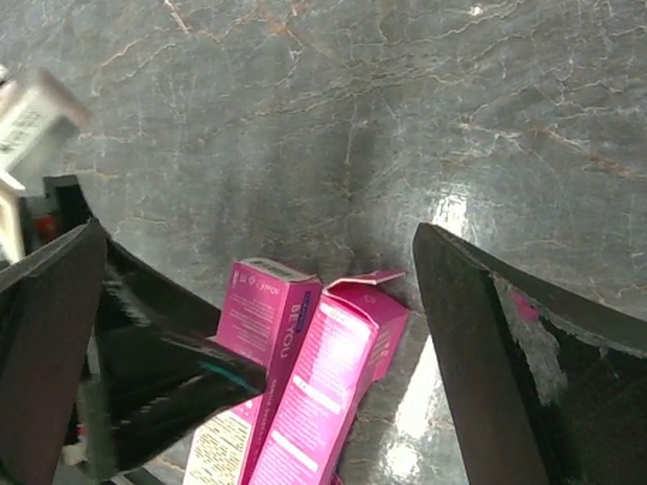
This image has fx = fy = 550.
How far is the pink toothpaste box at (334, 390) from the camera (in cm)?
24.9
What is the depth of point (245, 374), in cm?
25.3
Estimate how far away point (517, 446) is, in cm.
9.1
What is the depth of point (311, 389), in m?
0.25
